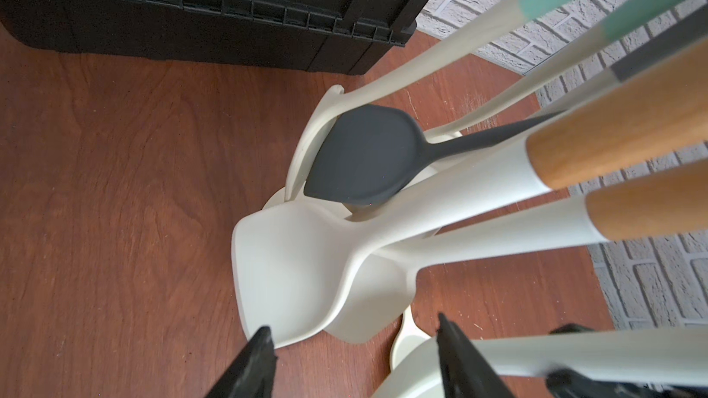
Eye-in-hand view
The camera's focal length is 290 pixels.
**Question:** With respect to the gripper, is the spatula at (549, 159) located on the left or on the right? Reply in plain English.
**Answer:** Horizontally, the spatula at (549, 159) is offset from the gripper to the right.

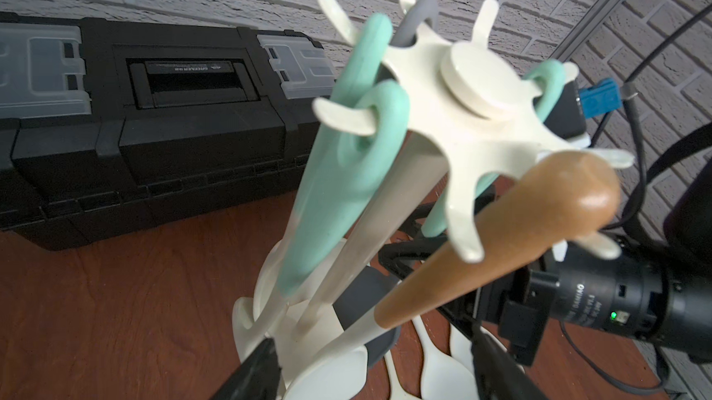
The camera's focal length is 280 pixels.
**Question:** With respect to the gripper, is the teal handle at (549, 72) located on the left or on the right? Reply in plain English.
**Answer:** Horizontally, the teal handle at (549, 72) is offset from the gripper to the right.

